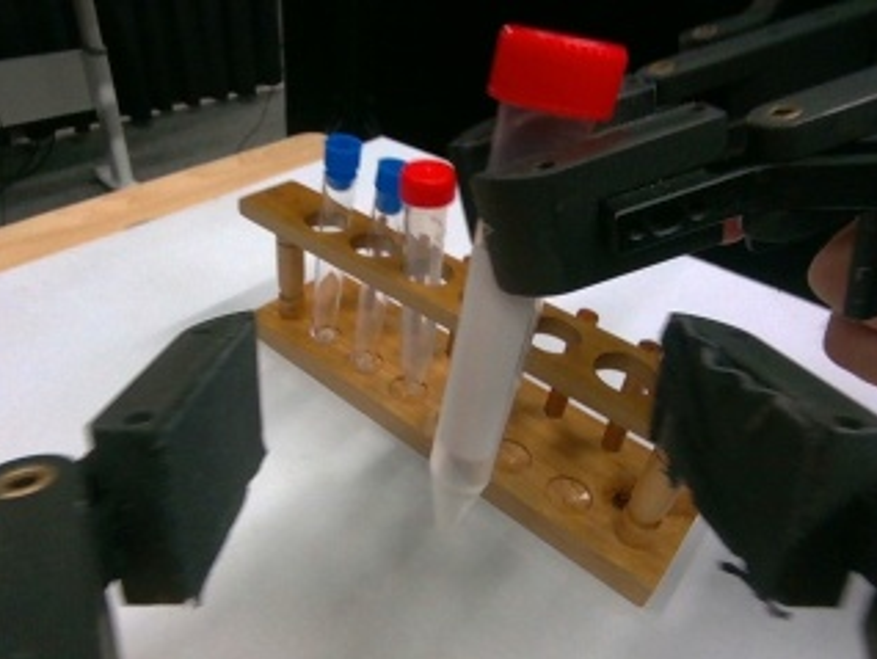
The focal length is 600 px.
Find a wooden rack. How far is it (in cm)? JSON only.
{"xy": [583, 486], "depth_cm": 26.0}
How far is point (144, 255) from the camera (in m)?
0.40
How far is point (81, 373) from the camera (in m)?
0.31
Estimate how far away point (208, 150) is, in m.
2.05
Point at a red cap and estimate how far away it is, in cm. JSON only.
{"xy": [558, 73], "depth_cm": 9.2}
